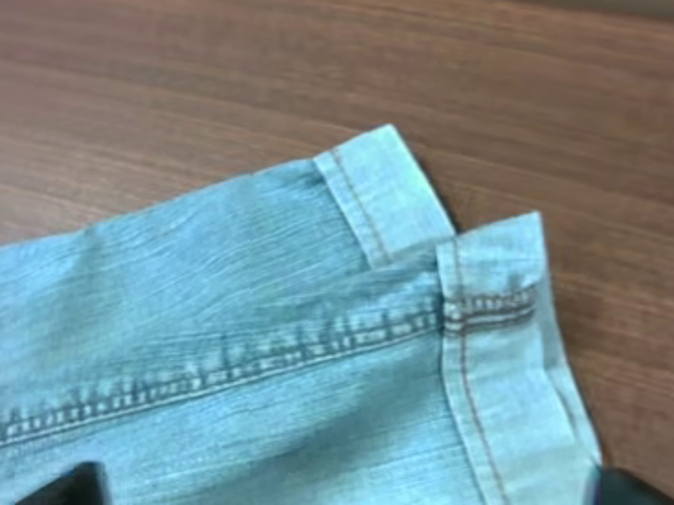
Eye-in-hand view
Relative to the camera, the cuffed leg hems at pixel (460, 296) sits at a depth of 0.215 metres.
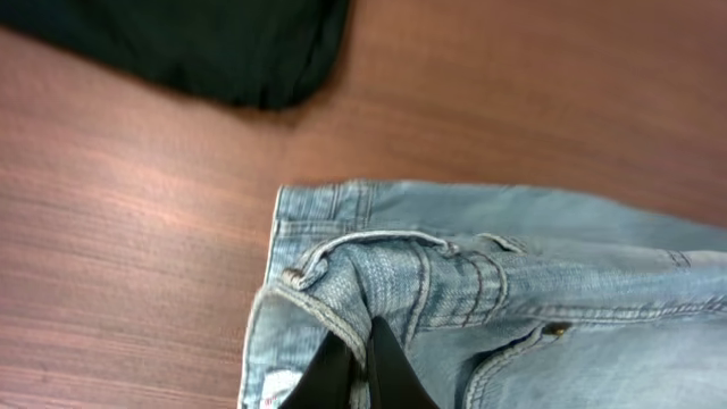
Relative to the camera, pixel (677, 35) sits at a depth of 0.360 metres.
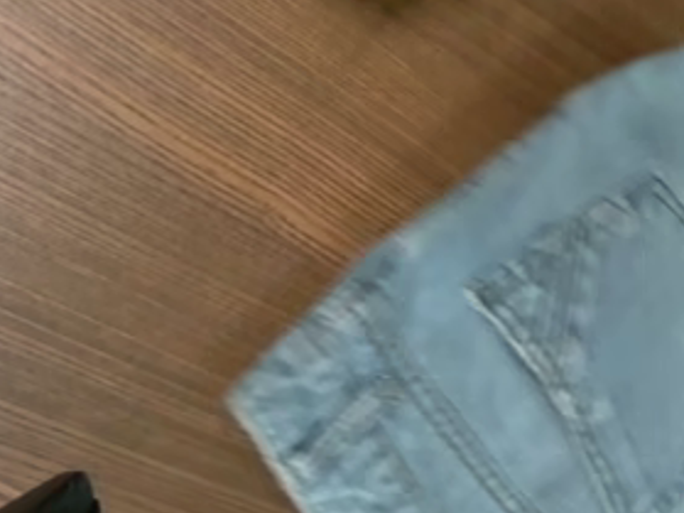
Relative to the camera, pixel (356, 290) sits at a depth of 0.315 metres.
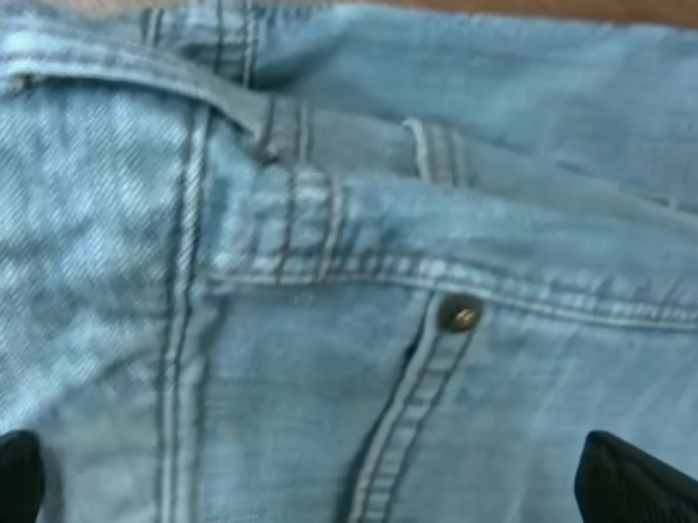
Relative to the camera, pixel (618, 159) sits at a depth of 0.192 metres.
